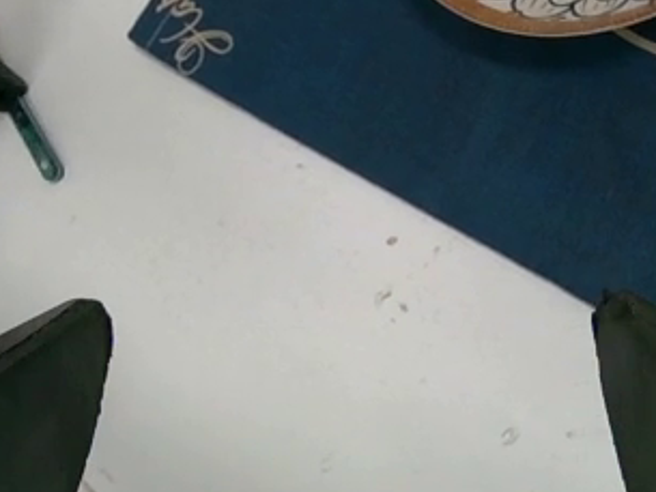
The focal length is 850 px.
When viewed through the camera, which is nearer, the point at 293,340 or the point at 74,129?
the point at 293,340

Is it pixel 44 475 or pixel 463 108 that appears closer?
pixel 44 475

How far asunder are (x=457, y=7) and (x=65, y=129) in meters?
0.28

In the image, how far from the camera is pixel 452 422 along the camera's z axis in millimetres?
387

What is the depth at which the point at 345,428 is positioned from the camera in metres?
0.41

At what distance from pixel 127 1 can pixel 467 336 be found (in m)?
0.31

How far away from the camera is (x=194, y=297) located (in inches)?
18.64

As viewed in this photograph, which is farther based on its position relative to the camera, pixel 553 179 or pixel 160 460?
pixel 160 460

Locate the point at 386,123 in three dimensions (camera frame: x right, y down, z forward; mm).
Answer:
(30, -62, 427)

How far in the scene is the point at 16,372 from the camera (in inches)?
4.56

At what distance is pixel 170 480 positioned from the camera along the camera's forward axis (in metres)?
0.46

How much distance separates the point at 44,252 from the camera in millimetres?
539

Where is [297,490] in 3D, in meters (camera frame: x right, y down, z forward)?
(-0.014, 0.119, 0.422)

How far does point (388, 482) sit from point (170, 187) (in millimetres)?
209

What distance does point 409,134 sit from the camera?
1.375ft

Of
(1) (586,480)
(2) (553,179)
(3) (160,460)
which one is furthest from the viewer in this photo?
(3) (160,460)

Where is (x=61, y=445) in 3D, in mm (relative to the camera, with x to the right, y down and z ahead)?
(-40, 30, 131)

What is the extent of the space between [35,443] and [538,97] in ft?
1.03

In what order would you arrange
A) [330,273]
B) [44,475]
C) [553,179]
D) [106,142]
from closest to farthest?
[44,475] < [553,179] < [330,273] < [106,142]

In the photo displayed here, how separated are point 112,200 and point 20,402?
412 millimetres

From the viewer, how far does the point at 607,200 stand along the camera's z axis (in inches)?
14.34

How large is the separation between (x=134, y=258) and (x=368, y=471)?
0.624ft

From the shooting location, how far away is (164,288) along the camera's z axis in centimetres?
48.5
